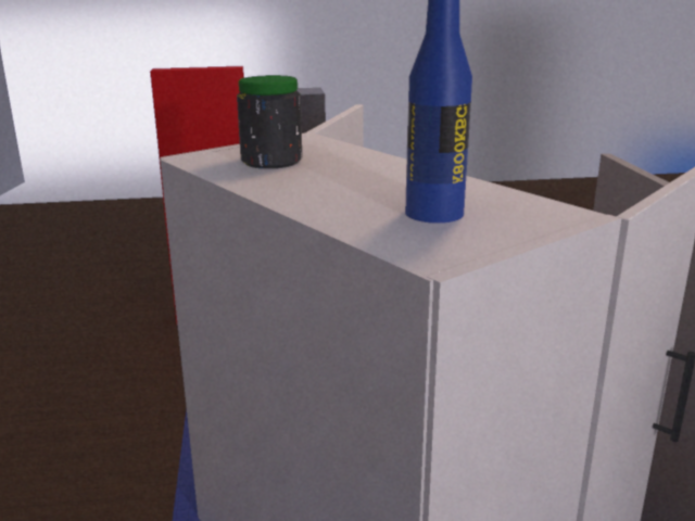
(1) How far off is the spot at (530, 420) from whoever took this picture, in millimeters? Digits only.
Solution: 723
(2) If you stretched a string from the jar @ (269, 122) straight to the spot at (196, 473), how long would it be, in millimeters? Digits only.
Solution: 601
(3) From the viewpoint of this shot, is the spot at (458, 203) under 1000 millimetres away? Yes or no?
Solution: Yes.
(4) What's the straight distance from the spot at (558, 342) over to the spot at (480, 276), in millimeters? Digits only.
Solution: 162
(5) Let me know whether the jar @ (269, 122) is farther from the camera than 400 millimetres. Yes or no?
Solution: Yes.
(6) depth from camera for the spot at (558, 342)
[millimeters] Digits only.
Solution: 711
